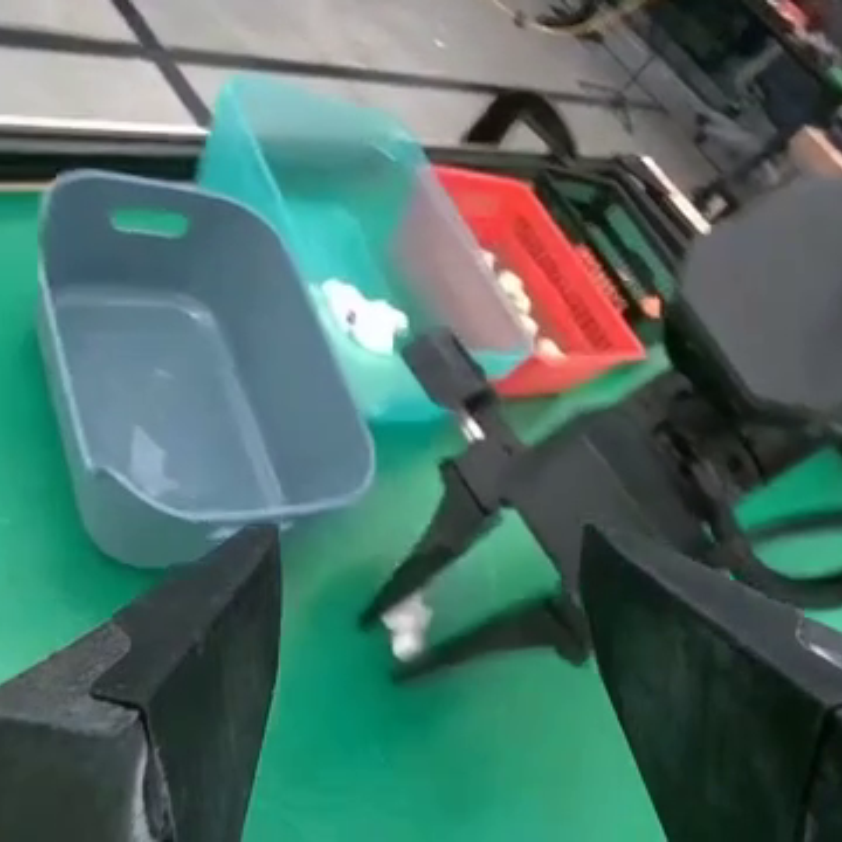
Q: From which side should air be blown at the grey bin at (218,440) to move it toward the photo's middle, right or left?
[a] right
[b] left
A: b
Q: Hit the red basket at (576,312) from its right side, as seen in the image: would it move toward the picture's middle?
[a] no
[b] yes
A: b
